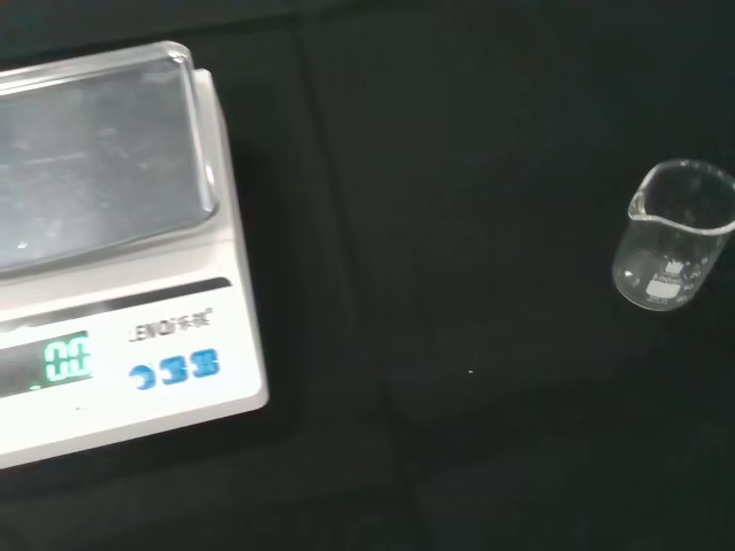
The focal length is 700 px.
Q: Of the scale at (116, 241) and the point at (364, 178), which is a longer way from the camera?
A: point at (364, 178)
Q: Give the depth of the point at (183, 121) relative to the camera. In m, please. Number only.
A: 0.417
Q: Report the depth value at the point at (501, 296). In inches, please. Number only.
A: 16.8
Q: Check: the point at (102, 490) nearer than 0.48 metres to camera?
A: Yes
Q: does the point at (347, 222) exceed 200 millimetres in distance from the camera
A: Yes
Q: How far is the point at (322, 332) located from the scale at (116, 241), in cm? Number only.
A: 12.4
